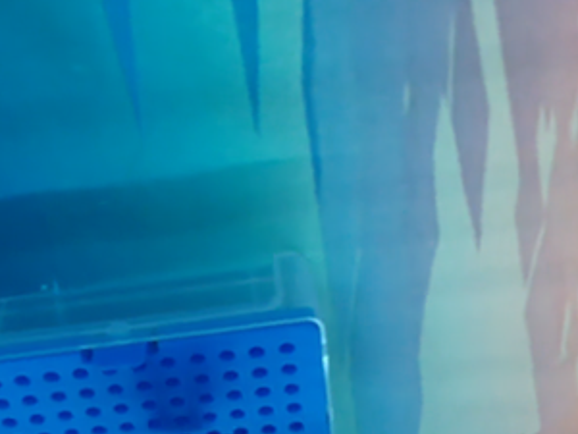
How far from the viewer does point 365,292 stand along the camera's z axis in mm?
298

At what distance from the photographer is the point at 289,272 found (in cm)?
28.7

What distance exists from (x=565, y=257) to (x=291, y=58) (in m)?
0.117

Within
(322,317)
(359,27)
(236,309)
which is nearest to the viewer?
(359,27)

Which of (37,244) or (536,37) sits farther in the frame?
(37,244)

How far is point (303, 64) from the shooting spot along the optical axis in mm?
249

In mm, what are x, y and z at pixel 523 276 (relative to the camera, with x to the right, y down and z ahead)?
(77, 20, 301)

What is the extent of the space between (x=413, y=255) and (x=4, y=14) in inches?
5.84

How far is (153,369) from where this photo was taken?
26.5 cm

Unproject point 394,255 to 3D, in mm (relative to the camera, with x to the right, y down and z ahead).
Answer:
(34, 13, 290)

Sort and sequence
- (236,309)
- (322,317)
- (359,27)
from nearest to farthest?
(359,27) < (236,309) < (322,317)

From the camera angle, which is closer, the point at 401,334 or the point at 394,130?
the point at 394,130

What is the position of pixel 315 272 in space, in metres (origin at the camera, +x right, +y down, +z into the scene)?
(0.009, 0.019, 0.291)

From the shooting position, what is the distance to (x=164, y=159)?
26.1 cm

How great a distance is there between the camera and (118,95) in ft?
0.810

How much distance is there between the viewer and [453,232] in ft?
0.943

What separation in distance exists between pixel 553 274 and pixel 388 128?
0.083 m

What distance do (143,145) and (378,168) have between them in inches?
2.84

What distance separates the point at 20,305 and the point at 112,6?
10.8cm

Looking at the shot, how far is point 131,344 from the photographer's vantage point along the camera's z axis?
0.849ft

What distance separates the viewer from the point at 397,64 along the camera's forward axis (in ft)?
0.827

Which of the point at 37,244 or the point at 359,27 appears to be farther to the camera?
the point at 37,244

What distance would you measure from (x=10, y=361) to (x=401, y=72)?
144 mm
